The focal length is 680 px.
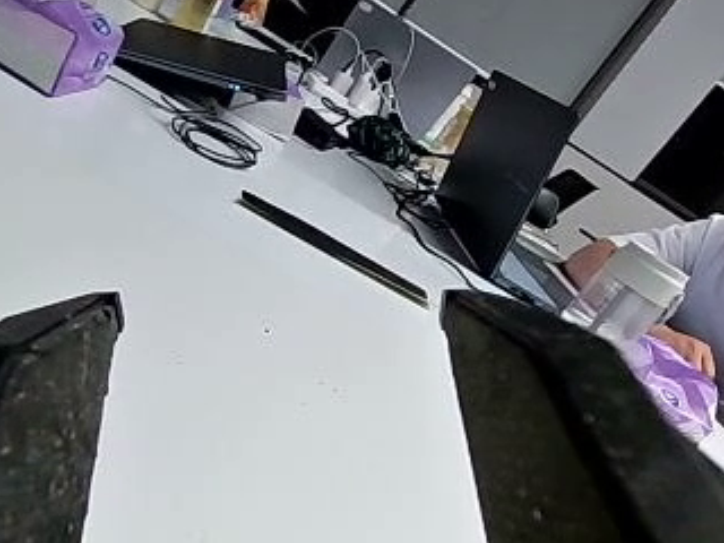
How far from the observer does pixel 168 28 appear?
0.931 m

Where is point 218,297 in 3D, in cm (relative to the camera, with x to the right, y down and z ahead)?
(-9.1, 1.7, 42.6)

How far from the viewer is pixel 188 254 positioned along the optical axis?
0.450 metres

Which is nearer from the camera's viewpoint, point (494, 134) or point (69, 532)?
point (69, 532)

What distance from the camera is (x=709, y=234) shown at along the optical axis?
1.330 metres

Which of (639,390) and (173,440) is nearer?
(639,390)

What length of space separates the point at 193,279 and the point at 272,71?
519 millimetres

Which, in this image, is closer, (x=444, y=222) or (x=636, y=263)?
(x=636, y=263)

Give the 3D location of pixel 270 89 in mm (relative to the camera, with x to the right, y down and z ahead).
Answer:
(-105, -209, 775)

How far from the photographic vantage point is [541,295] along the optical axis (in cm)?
98.0

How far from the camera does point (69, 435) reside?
0.078 m

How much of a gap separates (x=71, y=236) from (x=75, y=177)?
80 millimetres

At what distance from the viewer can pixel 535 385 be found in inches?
2.88

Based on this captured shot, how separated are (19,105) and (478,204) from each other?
0.670 meters

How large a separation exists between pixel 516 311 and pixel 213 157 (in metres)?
0.601

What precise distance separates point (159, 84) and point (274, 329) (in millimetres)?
433

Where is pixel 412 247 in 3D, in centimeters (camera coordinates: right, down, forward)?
(6.0, -2.9, 84.6)

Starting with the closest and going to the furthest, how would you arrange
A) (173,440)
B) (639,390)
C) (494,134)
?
(639,390) → (173,440) → (494,134)

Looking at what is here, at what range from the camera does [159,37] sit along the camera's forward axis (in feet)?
2.815

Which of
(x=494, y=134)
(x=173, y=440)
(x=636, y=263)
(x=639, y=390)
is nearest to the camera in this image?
(x=639, y=390)

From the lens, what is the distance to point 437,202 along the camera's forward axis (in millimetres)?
1150

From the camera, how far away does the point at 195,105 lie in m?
0.770

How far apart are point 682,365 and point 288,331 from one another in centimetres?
56.6
